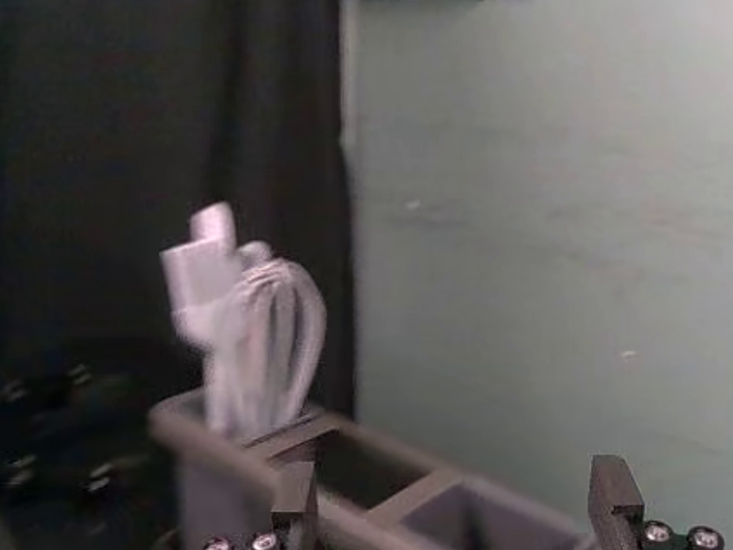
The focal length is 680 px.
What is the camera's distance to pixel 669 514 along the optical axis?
76.8 centimetres

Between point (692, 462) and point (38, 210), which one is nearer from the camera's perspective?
point (692, 462)

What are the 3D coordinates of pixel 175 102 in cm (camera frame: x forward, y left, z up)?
(87.3, 24.4, 22.1)

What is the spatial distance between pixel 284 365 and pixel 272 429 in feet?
0.114

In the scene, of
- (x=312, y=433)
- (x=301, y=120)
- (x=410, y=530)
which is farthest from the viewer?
(x=301, y=120)

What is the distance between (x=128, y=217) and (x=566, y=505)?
0.665 metres

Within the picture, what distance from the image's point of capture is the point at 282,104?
36.51 inches

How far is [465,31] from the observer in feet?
2.707

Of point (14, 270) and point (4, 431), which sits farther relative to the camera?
point (14, 270)

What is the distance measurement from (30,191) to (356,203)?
16.78 inches

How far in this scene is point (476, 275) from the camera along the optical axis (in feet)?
2.907

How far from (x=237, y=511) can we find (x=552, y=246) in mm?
566

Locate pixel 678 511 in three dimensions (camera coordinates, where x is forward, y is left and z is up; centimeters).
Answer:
(76.2, -35.2, -26.6)

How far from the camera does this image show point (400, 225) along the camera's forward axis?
0.959 meters

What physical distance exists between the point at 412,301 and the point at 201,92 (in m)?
0.401

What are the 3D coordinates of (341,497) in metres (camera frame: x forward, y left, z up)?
(0.315, 0.011, -0.100)

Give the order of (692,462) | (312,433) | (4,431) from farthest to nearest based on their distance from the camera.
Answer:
(692,462), (4,431), (312,433)

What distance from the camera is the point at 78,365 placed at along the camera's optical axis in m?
0.851

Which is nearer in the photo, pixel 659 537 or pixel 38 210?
pixel 659 537

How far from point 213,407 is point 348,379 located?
0.691 m

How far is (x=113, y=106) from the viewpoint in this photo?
0.837 m

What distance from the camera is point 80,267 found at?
877mm

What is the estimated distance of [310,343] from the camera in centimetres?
34.3
